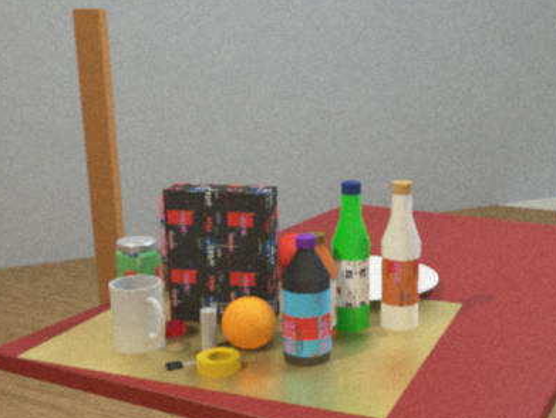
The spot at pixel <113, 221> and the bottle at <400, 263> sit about 6 ft from each other.
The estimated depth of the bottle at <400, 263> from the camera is 4 ft.
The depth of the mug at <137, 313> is 4 ft.
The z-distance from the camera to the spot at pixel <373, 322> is 4 ft.
